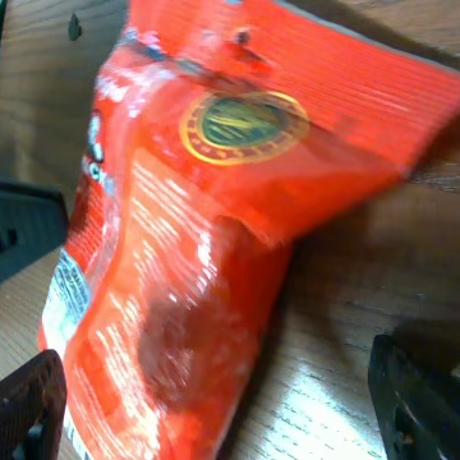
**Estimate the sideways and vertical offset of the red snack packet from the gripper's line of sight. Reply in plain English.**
Move 1.4 cm to the right and 5.5 cm up.

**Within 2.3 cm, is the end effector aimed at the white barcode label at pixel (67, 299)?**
no

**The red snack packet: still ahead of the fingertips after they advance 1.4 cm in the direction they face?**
yes

